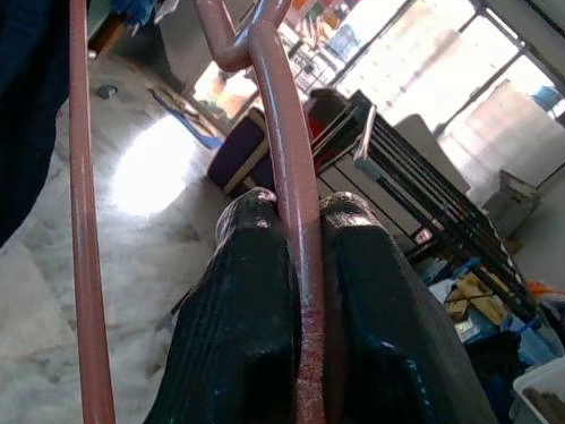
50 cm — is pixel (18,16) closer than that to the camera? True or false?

True.

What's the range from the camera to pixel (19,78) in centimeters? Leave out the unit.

25.8

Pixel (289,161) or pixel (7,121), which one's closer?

pixel (289,161)

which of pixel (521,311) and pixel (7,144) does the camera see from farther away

pixel (521,311)

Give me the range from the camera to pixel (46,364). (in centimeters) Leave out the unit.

103.5

